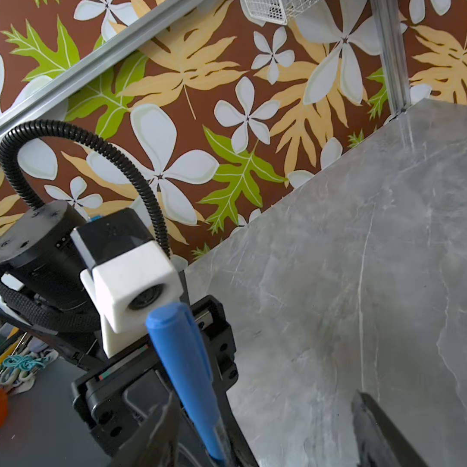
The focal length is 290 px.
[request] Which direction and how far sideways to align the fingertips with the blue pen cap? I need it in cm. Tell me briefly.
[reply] Approximately 2.8 centimetres to the left.
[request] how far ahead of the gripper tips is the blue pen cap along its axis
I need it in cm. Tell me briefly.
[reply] Looks like 1.3 centimetres.
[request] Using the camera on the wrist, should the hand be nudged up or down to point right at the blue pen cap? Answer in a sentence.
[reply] Go up.
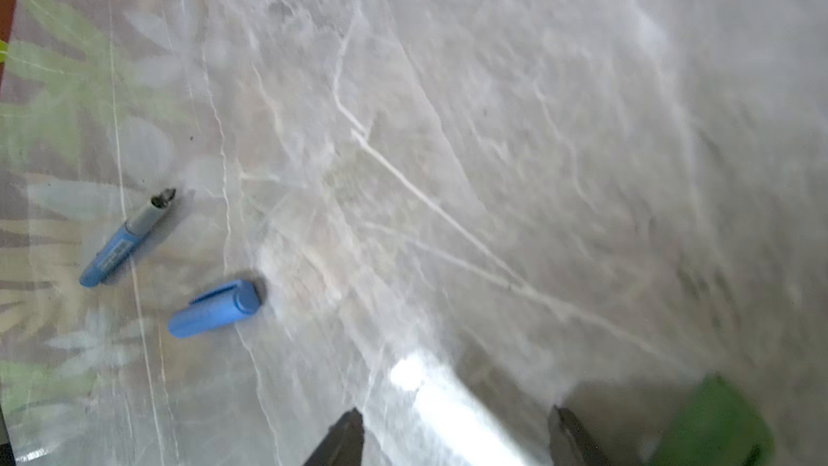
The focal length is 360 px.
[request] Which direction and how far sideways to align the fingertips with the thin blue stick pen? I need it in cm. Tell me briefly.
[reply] Approximately 17.9 centimetres to the left.
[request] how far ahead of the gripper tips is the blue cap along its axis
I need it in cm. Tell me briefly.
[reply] Looks like 6.4 centimetres.
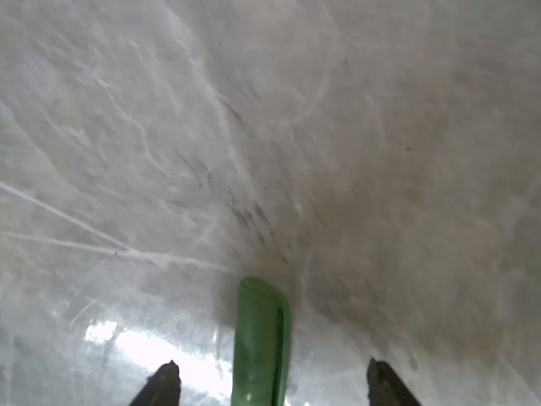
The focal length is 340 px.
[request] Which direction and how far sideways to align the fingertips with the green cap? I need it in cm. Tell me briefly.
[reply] Approximately 0.2 centimetres to the left.
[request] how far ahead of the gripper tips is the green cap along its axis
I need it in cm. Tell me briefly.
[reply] Looks like 0.9 centimetres.
